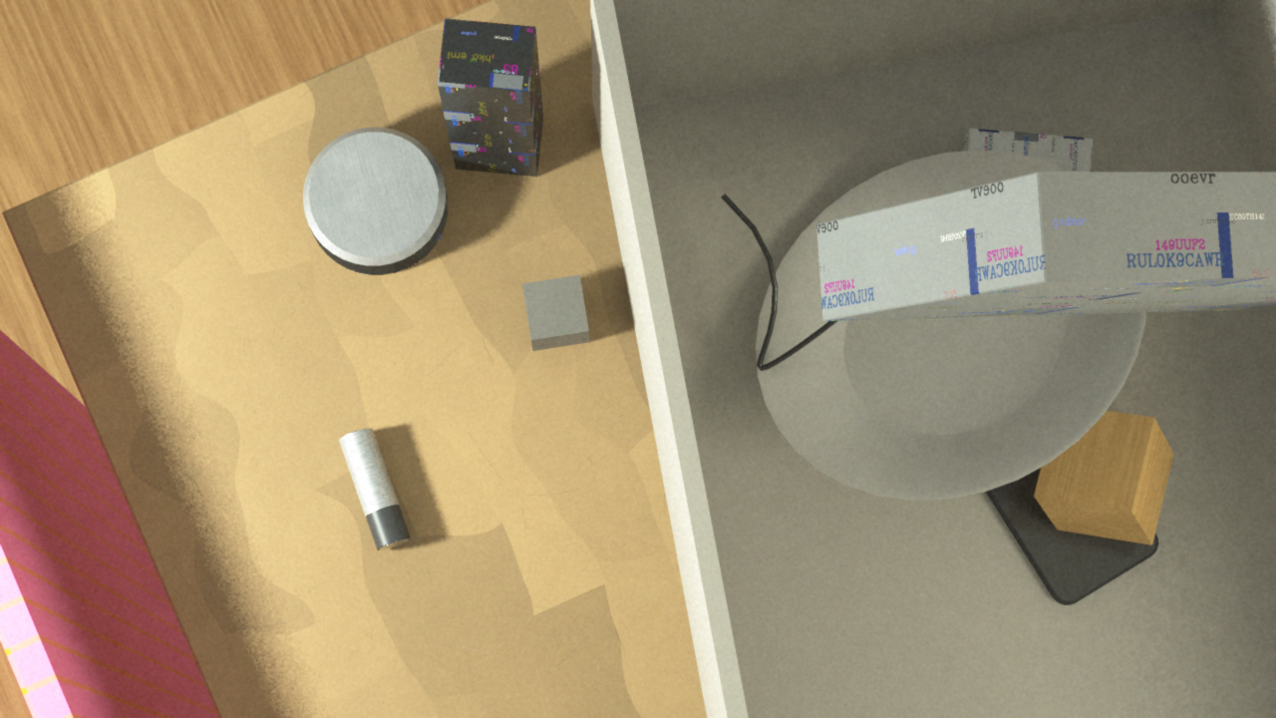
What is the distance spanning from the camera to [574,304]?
162.0cm

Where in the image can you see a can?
[376, 200]

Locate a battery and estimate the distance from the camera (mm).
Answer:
(375,489), 1612 mm

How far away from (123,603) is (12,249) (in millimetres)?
534

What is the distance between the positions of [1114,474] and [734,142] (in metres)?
0.312

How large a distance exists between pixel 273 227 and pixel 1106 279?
22.78 inches

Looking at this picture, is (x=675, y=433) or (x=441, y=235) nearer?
(x=675, y=433)

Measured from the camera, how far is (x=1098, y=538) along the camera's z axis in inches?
63.84

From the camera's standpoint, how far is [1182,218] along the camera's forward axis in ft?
4.309

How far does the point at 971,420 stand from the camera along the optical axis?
1568mm

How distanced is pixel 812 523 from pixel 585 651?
15.5cm

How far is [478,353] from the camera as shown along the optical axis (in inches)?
64.93

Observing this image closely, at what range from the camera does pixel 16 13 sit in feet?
7.864

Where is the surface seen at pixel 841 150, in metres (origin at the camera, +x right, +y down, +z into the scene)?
(0.124, -0.127, 1.672)

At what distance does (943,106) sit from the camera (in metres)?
1.678

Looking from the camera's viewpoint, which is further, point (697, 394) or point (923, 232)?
point (697, 394)

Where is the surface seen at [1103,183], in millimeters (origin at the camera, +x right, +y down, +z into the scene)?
(219, -82, 1293)

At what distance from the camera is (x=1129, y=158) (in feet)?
5.490

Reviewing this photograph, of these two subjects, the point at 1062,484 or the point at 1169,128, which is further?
the point at 1169,128
